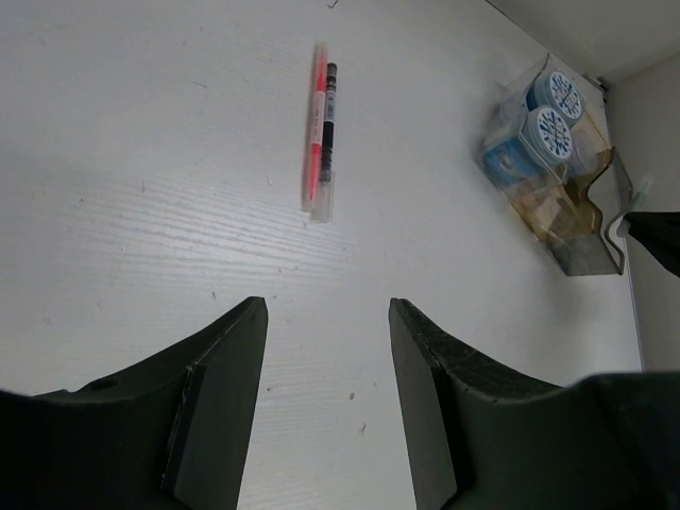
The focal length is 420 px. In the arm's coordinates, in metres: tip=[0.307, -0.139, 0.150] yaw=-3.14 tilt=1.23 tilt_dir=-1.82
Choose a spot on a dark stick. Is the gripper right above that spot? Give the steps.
Dark stick: pixel (330, 118)
Where the gripper would land: (204, 334)
Gap right in the image: about 0.087 m
Gap up in the image: about 0.181 m
Image right, in the arm's axes = (cos(yaw), sin(yaw)) = (cos(-3.14), sin(-3.14)) = (-1.000, -0.002)
Image up, in the arm's axes = (-sin(yaw), cos(yaw)) = (0.002, -1.000)
Move = gap right * image right + gap up * image up = 0.087 * (-1.000, -0.002) + 0.181 * (0.002, -1.000) = (-0.087, -0.181) m
New position = tip + move = (0.307, -0.139) + (-0.087, -0.181) = (0.220, -0.320) m
Distance to move = sqrt((-0.087)^2 + (-0.181)^2) = 0.201 m
Lined up (within 0.02 m)? 0.201 >= 0.02, so no
